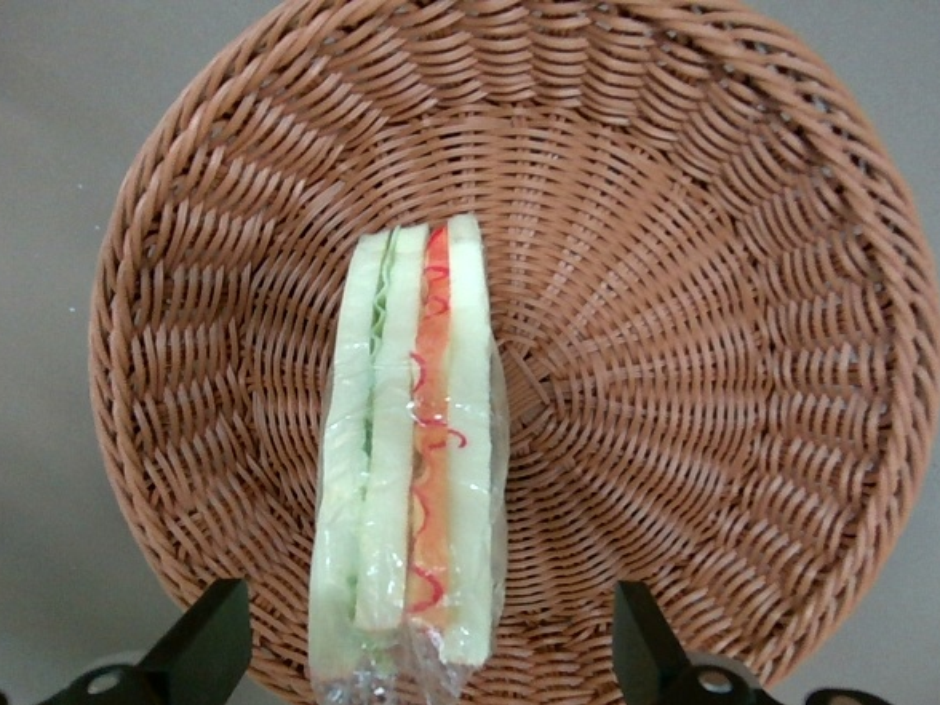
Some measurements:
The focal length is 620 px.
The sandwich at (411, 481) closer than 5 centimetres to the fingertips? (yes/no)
Yes.
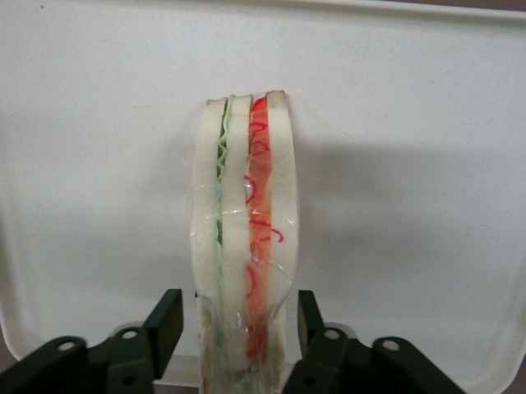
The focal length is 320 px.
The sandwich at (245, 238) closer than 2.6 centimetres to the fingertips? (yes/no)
No.
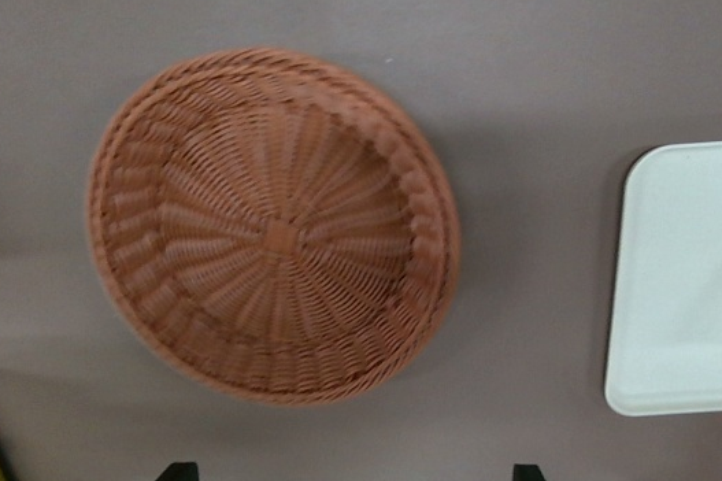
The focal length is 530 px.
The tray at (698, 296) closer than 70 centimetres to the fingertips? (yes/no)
Yes.
